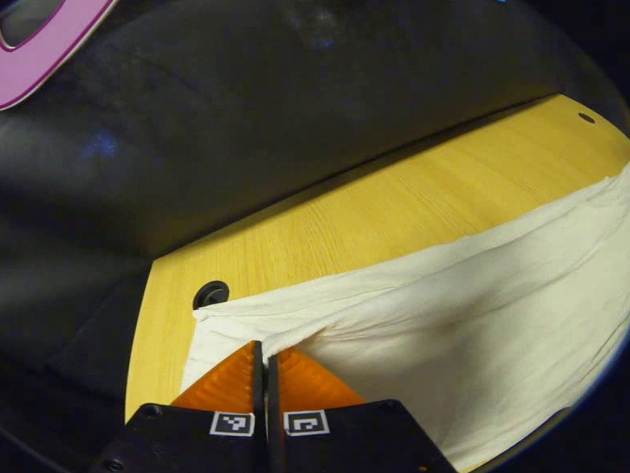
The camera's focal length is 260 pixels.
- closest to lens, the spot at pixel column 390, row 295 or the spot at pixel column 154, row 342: spot at pixel column 390, row 295
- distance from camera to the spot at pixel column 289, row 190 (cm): 31.9
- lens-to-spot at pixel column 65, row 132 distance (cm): 14.5
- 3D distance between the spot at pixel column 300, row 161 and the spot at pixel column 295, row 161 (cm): 0.6
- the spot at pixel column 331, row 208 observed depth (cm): 32.7
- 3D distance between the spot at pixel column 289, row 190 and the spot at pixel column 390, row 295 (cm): 20.7
